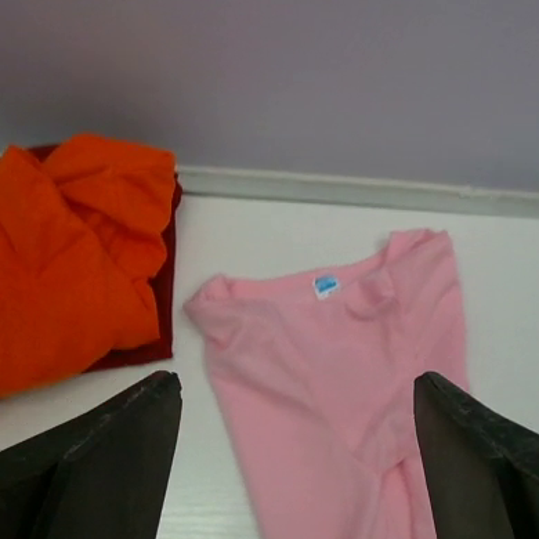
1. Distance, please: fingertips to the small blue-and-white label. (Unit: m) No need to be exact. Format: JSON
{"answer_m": 0.37}
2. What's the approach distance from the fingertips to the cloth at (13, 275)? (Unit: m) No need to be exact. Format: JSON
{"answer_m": 0.22}
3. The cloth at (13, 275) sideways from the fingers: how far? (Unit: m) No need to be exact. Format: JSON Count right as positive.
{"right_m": -0.24}
